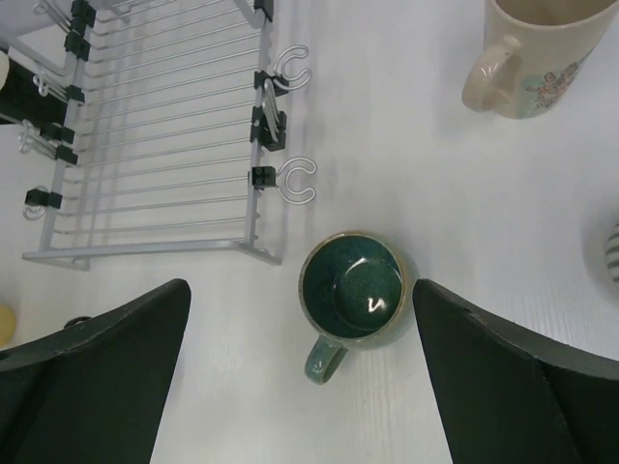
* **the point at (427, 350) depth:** 135 millimeters
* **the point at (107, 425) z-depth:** 89 millimeters
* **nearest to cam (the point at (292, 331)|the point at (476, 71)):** The point at (476, 71)
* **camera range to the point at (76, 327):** 95 millimeters
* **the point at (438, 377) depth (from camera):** 122 millimeters
